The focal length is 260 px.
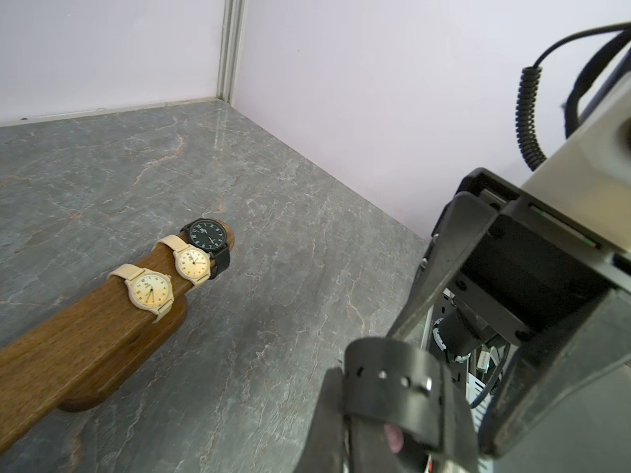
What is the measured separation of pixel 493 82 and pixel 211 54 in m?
0.680

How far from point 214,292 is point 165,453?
0.161 meters

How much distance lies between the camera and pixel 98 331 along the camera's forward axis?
0.742ft

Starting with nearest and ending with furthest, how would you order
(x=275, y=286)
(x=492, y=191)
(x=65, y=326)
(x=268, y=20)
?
(x=492, y=191) → (x=65, y=326) → (x=275, y=286) → (x=268, y=20)

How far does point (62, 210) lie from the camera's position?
37.9 centimetres

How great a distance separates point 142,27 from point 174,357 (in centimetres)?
60.3

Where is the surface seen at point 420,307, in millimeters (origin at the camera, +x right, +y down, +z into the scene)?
(43, 27, 104)

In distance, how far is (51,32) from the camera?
45.9cm

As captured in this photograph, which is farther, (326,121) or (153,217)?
(326,121)

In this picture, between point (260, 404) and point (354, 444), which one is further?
point (260, 404)

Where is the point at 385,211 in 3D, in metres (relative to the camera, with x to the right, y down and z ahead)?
(0.192, -0.063, 0.707)

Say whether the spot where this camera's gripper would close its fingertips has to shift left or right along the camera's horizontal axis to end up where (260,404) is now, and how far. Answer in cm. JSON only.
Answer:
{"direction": "left", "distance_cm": 6.7}

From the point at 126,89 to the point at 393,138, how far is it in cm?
58.6

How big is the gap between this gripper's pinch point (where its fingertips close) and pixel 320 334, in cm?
29.1

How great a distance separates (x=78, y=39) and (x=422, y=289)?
2.224 feet

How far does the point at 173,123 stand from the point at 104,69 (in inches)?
5.21

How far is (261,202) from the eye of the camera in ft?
1.716

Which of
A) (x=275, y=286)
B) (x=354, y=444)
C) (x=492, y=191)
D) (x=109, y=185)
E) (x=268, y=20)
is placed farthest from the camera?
(x=268, y=20)

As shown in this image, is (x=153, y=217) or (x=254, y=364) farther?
(x=153, y=217)

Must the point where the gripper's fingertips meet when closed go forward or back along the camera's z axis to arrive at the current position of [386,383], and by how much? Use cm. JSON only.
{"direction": "back", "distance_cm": 2.2}

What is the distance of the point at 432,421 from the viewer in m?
0.069

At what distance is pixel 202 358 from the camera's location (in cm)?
31.2

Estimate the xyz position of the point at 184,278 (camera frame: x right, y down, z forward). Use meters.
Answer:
(-0.130, 0.039, 0.281)

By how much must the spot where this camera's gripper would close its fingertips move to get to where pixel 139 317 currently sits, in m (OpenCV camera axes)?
(-0.160, 0.016, 0.150)

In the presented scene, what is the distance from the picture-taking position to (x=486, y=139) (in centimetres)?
53.6

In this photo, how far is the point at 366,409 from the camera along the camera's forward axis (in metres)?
0.070

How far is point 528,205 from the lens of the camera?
123 millimetres
